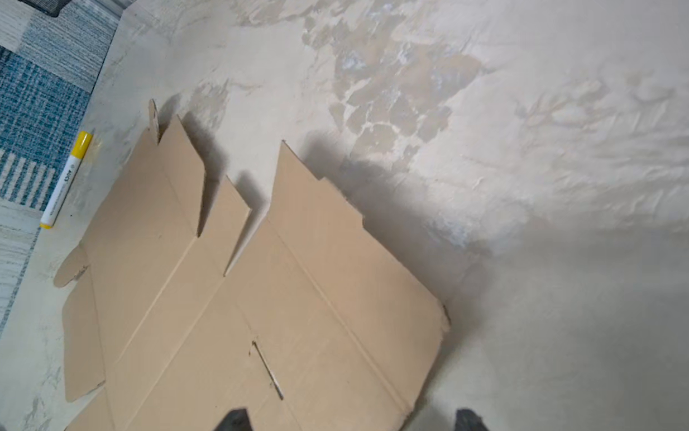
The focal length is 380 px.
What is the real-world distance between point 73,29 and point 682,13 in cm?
83.9

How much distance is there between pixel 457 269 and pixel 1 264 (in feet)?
2.43

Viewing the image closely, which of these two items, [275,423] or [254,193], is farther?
[254,193]

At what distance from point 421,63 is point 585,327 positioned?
151mm

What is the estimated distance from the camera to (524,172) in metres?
0.16

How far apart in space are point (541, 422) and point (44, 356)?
0.51 metres

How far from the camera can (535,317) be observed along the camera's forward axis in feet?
0.47

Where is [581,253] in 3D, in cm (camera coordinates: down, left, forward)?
(1.3, -9.0, 14.1)

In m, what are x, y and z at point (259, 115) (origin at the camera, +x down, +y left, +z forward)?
(-0.074, 0.067, 0.304)

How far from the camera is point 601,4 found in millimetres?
165

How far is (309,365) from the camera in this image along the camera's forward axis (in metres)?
0.20

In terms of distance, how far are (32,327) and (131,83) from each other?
12.64 inches

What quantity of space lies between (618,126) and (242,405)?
0.23 metres

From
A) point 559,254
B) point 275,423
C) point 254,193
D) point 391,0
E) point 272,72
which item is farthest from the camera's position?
point 272,72

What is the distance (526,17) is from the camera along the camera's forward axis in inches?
7.28

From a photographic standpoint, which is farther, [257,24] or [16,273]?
[16,273]

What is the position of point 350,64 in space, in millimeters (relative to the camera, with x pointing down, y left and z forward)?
(-95, -4, 254)

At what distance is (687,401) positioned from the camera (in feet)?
0.37

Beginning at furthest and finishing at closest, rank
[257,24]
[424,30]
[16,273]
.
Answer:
[16,273] > [257,24] > [424,30]

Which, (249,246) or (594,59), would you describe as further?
(249,246)

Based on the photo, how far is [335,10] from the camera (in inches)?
11.13

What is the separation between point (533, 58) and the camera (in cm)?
17.6

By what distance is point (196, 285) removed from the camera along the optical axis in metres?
0.29
